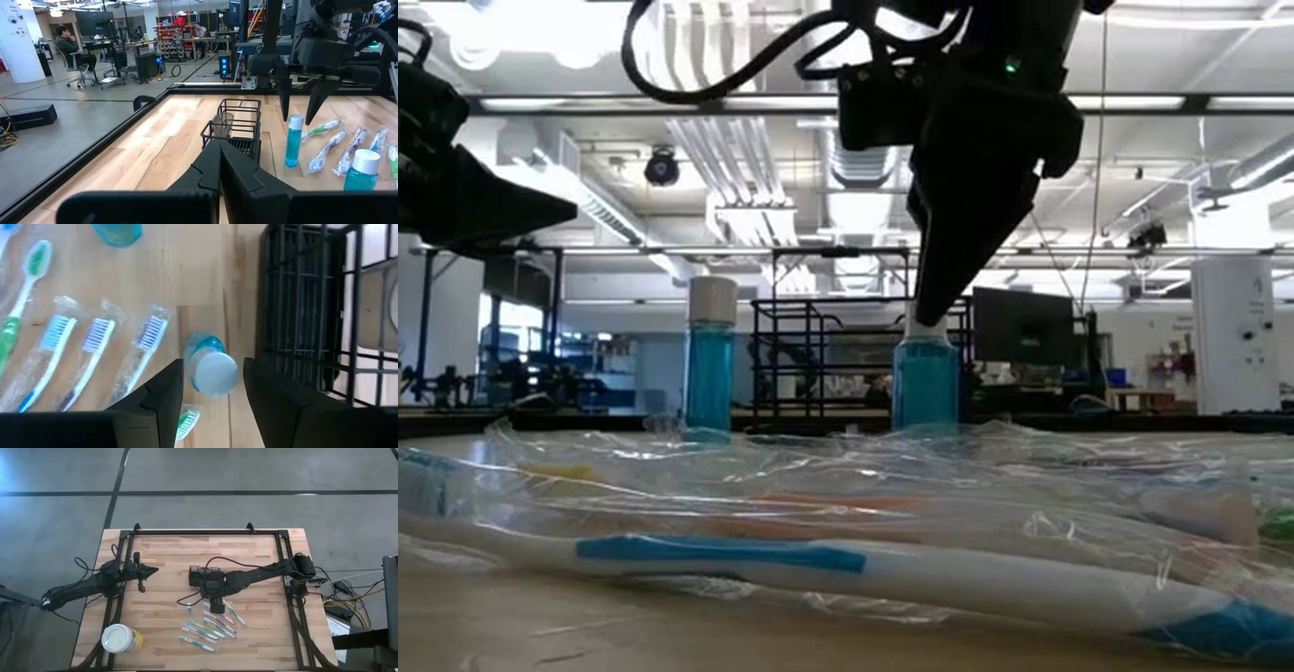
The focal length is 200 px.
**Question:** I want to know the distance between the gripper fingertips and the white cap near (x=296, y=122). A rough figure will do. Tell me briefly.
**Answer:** My estimate: 30 cm.

